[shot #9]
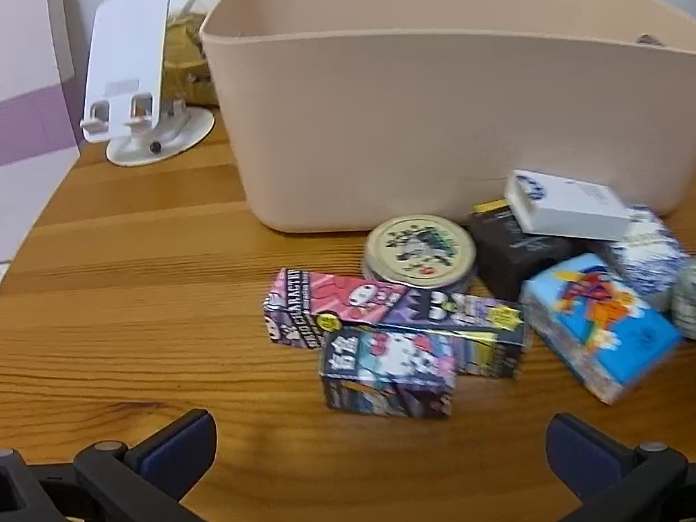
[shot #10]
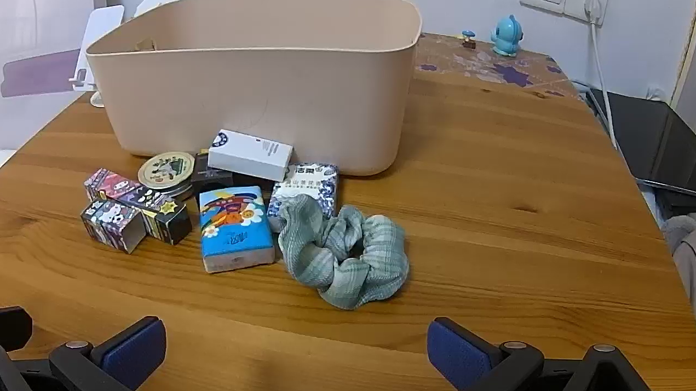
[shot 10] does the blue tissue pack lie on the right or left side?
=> Left
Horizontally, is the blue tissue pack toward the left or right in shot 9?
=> Right
